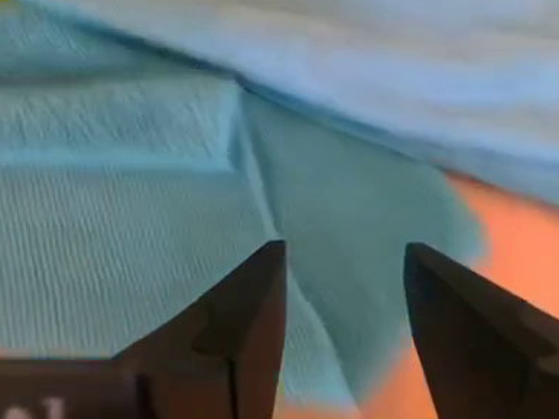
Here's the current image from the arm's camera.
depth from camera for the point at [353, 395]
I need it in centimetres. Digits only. 17.8
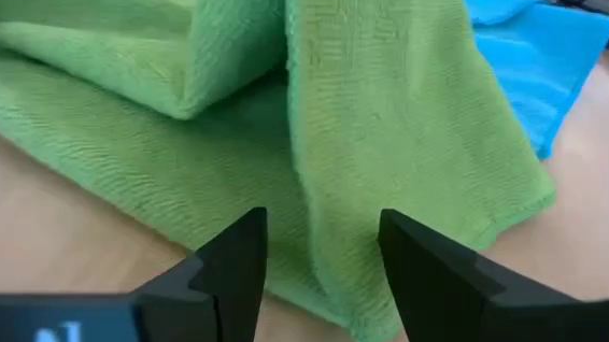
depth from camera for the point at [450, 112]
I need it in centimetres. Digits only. 15.9
